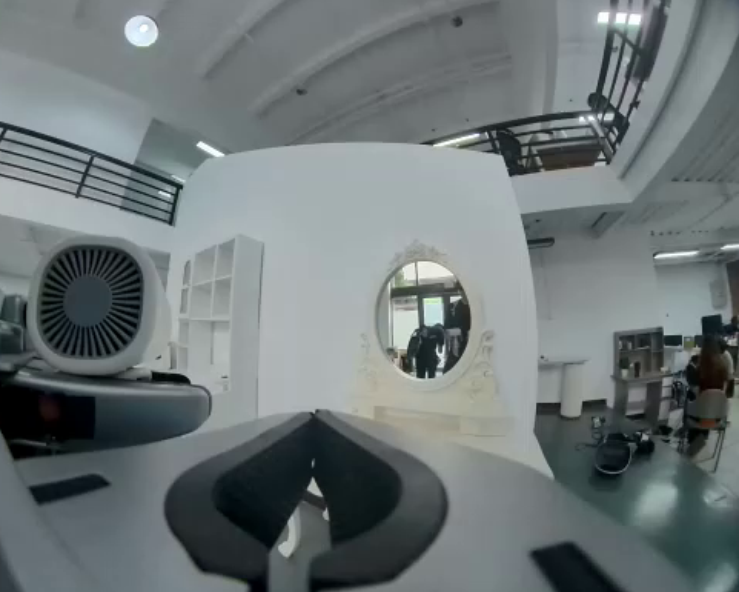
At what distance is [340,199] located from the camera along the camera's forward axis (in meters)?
1.414

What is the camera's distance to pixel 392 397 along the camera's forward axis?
1098 mm

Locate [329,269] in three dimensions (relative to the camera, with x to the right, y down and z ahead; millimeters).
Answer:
(-236, -158, 1370)

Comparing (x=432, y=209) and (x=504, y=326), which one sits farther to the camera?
(x=432, y=209)

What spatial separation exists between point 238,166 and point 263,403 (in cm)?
243.1

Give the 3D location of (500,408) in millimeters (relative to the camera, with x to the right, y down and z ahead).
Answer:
(574, 468, 911)

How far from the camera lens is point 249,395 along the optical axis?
4.763 ft

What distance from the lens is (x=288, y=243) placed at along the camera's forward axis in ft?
5.150

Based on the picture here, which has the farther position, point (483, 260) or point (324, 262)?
point (324, 262)

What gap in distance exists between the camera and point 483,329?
994mm

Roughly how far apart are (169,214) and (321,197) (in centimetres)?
327.6

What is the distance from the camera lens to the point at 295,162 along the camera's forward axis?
1.688 meters

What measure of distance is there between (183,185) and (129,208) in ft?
3.351

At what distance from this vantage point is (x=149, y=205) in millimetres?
2534

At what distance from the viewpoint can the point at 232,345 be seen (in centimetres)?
137.1

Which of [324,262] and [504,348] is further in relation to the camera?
[324,262]

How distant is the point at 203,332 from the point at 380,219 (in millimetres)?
1798
